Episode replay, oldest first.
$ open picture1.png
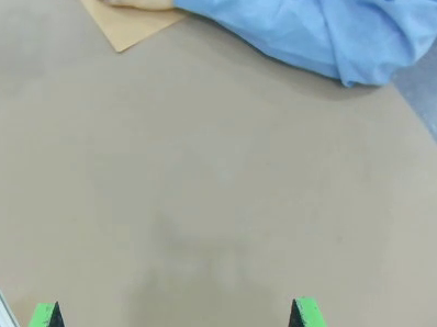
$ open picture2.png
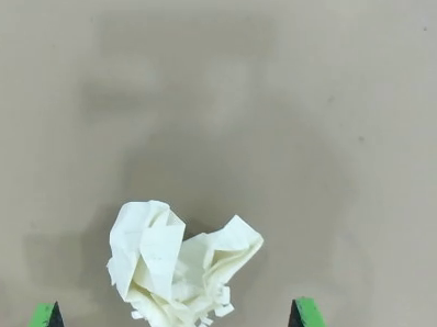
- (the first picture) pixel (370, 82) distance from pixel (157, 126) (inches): 11.3
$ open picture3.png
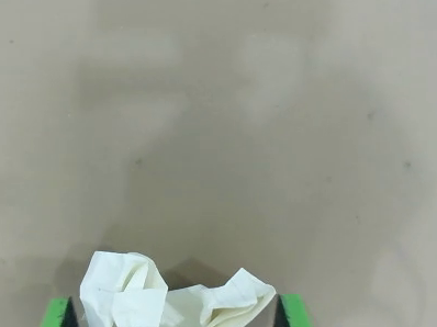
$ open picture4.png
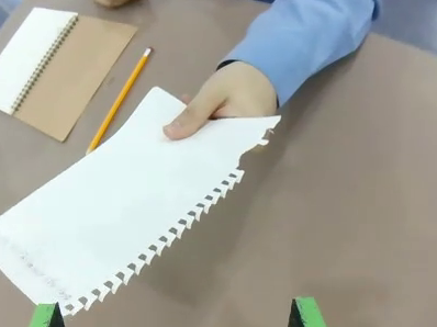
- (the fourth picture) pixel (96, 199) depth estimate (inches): 11.2
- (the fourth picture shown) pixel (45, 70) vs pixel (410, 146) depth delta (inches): 8.1
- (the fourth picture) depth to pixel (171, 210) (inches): 10.2
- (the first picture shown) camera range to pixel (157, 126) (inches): 19.7
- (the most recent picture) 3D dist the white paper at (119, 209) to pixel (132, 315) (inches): 7.8
